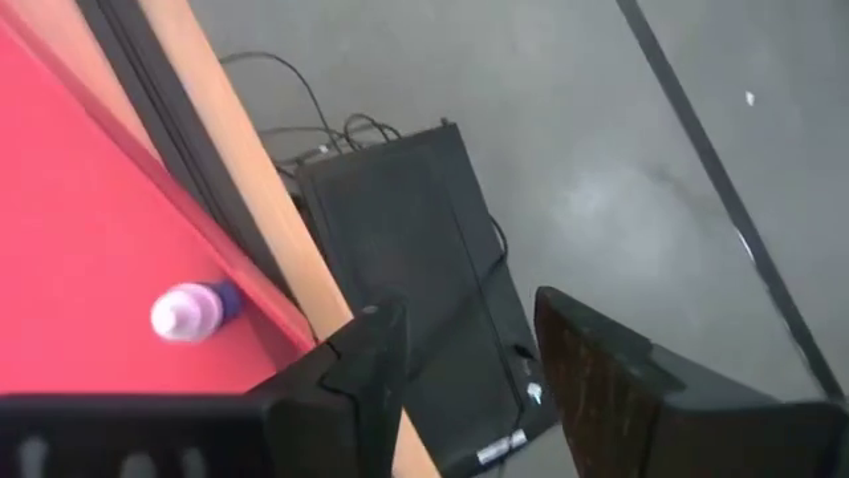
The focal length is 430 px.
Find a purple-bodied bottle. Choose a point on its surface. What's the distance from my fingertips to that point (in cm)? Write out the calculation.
Where the fingertips would meet: at (464, 313), depth ≈ 10.9 cm
Purple-bodied bottle: at (194, 310), depth ≈ 16.4 cm
Ahead = object depth - fingertip depth = 16.4 - 10.9 = 5.5 cm
Right of the fingertips ≈ -9.8 cm
Down from the fingertips ≈ 0.8 cm
Straight-line distance = √(ahead² + right² + down²) = √(5.5² + (-9.8)² + 0.8²) = 11.3 cm
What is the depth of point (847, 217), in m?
1.514
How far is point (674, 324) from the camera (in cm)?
128.7
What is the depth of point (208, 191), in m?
0.174
